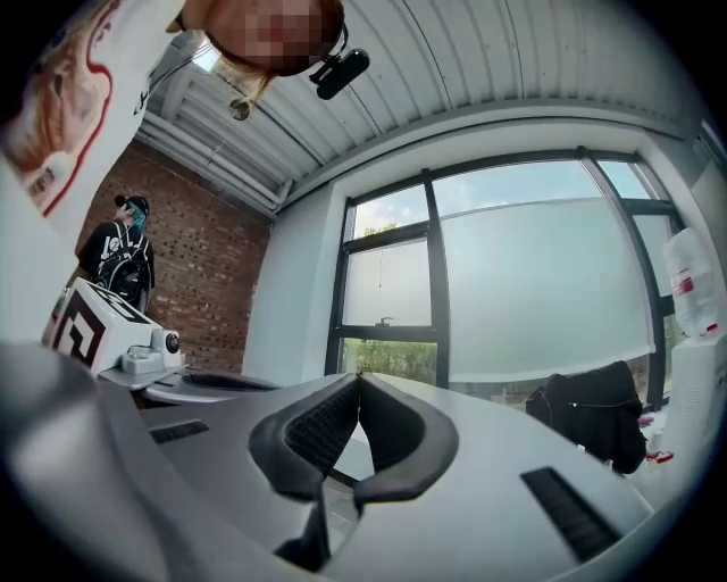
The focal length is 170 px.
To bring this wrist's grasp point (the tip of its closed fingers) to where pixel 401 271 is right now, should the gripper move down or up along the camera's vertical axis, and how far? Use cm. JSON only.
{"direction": "up", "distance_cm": 16.7}

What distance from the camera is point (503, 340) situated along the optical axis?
883 mm

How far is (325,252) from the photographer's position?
1533 mm

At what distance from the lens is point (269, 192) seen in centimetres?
179.6

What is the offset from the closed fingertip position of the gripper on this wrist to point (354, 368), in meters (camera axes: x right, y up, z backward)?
(-0.058, -0.665, -1.276)

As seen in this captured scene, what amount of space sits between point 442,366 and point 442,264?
0.691m

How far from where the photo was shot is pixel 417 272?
1298mm

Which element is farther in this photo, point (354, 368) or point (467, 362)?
point (354, 368)

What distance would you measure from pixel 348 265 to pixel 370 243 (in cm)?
31.0

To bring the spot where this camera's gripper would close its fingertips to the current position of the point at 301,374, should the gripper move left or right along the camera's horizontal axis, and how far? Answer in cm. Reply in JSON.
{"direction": "left", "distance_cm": 45.1}

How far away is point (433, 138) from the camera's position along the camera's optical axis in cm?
122.7

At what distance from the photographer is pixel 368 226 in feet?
5.757

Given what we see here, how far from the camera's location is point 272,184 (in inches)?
79.28

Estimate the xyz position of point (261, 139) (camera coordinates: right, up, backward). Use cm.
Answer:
(-111.7, 161.8, -139.8)

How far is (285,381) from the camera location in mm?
1232

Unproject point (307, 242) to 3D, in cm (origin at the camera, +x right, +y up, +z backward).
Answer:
(-54.8, 42.0, -163.4)

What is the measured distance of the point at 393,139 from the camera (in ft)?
4.317

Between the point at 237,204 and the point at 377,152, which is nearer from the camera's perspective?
the point at 377,152

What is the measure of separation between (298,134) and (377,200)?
1.155 m

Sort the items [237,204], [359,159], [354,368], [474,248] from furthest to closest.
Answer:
[237,204] → [359,159] → [354,368] → [474,248]

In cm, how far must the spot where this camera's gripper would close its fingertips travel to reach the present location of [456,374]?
119.1

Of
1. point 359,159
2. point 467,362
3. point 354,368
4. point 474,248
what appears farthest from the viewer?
point 359,159

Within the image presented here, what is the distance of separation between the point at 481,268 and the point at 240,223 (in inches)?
101.44

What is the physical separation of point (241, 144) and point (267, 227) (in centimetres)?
112.7

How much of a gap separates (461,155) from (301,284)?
1.944 metres

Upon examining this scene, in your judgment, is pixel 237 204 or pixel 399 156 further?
pixel 237 204

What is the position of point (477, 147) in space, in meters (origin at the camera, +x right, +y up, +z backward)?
(1.059, 1.269, -1.148)
